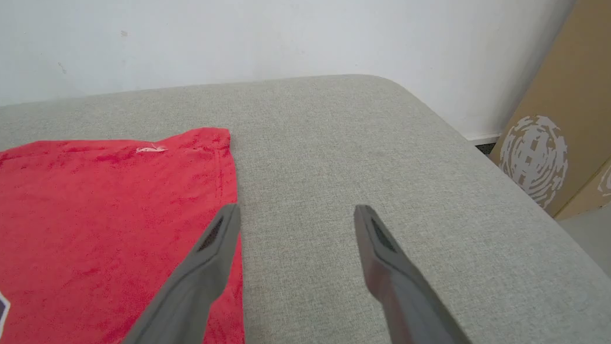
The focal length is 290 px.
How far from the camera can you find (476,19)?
24.39 inches

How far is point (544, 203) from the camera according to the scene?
2.296 feet

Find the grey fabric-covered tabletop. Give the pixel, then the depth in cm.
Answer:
[393, 141], 31.9 cm

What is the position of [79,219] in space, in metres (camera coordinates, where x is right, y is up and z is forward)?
(-0.168, -0.035, 0.205)

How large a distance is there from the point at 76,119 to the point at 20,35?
0.297m

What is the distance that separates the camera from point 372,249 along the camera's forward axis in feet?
0.288

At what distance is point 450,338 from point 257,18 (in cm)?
57.6

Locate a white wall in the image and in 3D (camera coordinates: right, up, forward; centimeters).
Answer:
[217,25], at (-15.4, 25.6, 52.5)

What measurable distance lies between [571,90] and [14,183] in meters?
0.888

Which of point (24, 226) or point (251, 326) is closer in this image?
point (251, 326)

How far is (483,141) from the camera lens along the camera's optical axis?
2.791ft

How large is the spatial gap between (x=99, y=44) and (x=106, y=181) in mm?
397

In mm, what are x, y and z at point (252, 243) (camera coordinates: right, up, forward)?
(-39, -52, 205)

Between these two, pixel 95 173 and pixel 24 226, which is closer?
pixel 24 226

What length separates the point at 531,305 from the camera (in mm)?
188

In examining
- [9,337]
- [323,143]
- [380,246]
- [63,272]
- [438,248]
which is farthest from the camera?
[323,143]

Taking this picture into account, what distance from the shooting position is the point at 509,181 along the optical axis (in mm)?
293

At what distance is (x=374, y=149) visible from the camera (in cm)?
30.4

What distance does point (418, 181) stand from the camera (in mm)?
271
